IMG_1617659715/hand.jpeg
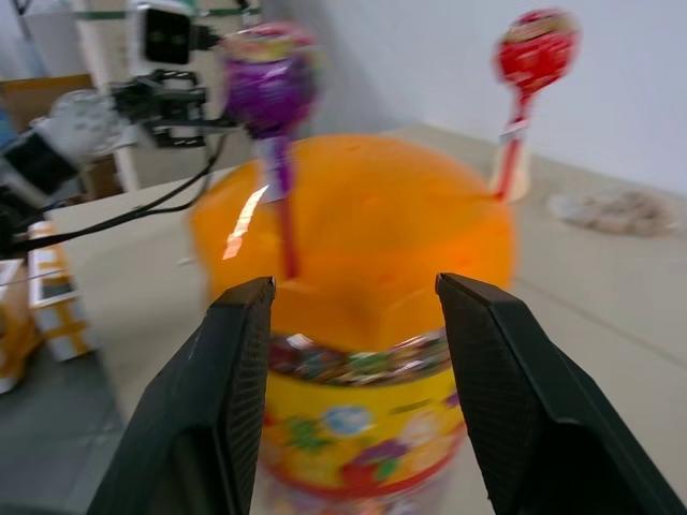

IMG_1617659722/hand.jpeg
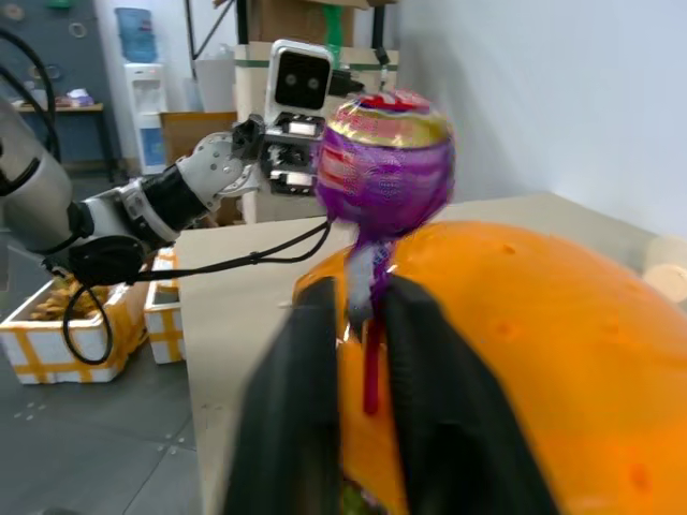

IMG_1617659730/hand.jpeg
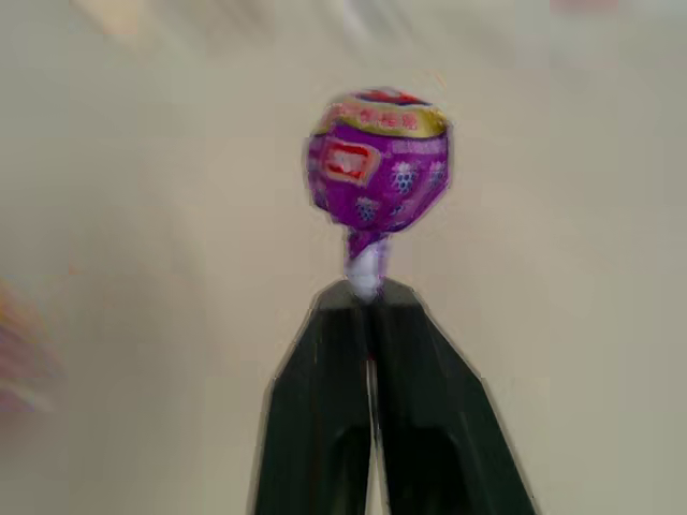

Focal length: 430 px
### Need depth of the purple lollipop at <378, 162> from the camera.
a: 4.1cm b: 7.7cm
b

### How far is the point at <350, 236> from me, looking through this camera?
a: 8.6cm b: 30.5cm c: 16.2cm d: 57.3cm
a

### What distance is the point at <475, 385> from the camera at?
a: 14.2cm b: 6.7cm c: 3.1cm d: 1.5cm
b

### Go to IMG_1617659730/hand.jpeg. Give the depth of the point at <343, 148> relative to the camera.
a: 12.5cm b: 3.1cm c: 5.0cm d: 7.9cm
d

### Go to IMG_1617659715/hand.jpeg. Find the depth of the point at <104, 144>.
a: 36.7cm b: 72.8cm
a

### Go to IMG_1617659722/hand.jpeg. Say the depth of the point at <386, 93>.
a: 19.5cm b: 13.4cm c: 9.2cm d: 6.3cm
c

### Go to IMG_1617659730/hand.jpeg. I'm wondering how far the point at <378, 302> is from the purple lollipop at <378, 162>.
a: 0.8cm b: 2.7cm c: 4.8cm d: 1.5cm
b

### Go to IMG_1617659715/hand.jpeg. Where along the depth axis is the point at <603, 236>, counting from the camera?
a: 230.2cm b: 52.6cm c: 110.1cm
b

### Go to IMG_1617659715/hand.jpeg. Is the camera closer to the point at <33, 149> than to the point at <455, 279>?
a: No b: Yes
a

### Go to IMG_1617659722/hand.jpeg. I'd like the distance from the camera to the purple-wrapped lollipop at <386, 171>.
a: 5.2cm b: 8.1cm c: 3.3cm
b

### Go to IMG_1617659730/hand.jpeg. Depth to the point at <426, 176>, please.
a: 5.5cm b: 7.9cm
b

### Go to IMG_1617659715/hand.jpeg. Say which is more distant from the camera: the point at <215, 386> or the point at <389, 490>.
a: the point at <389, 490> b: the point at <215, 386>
a

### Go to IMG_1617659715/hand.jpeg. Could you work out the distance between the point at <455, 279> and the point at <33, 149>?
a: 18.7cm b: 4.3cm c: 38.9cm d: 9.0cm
c

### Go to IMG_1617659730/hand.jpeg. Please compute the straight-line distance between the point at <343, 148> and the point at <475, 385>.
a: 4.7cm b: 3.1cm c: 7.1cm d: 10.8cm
a

